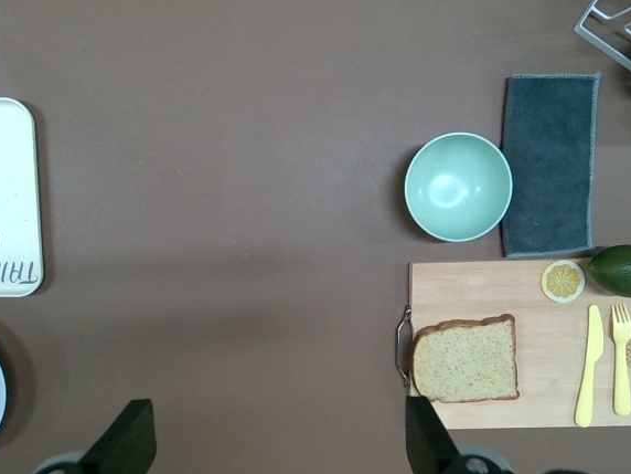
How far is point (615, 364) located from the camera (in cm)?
59.0

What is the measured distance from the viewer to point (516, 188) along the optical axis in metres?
0.576

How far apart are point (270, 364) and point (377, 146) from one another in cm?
33.2

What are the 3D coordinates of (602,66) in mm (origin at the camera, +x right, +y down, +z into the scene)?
(380, -224, 570)

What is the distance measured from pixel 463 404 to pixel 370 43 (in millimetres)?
507

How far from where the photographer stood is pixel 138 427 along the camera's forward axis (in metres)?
0.132

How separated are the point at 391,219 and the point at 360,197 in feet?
0.169

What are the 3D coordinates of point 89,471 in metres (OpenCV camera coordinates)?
(-0.059, 0.062, 0.109)

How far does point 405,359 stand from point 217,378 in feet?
0.869

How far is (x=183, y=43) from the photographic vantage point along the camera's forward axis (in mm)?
560

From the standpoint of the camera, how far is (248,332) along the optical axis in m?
0.589

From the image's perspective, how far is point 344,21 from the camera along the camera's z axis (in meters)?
0.561

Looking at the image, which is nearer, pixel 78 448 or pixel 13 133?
pixel 13 133

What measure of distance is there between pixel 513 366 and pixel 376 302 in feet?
0.669

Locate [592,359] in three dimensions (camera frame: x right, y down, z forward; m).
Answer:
(0.385, 0.170, 0.588)

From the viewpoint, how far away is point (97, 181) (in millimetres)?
571

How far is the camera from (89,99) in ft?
1.848

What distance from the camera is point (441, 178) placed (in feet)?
1.857

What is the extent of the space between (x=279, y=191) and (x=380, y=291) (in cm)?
19.3
